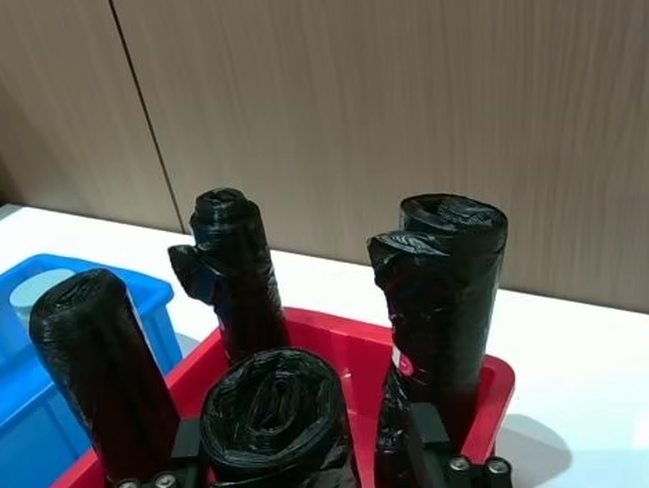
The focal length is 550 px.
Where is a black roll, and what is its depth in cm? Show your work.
Location: (275, 430)
Endpoints: (212, 463), (350, 437)
Size in pixels = sqrt((350 - 212)**2 + (463 - 437)**2) = 140 px
Physical size ~ 4.0 cm
Depth = focal length * physical size / size in pixels = 550 * 4.0 / 140 = 15.7 cm
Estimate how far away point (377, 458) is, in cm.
28.5
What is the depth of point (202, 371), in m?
0.331
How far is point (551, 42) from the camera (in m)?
0.343
